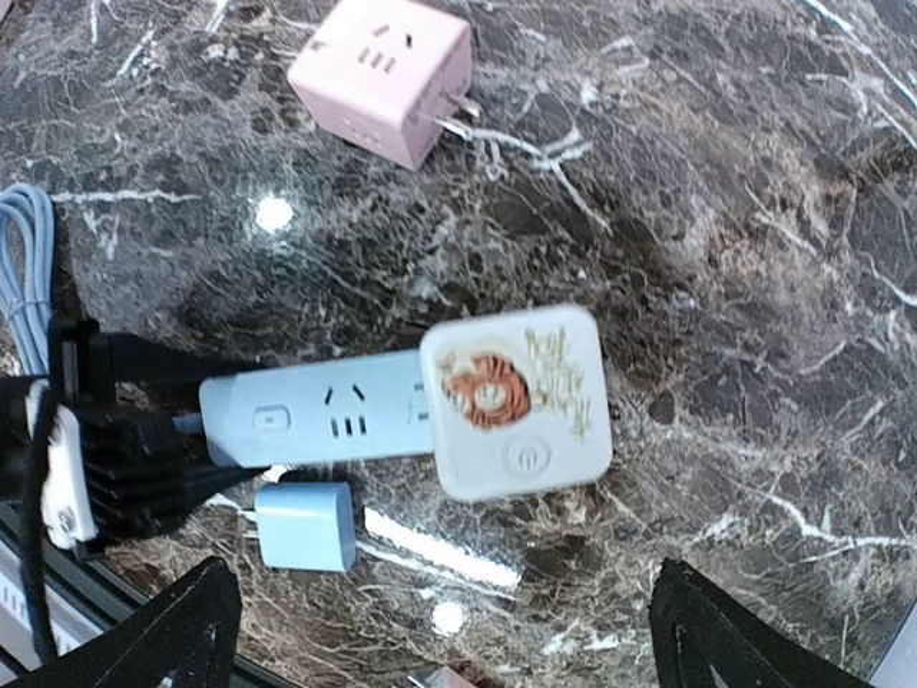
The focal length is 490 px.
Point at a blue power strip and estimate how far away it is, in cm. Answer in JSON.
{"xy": [323, 417], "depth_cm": 20.9}
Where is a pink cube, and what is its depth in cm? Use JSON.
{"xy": [384, 72], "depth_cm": 17.8}
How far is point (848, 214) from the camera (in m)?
0.222
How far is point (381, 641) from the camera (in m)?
0.237
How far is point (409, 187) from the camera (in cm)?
23.7
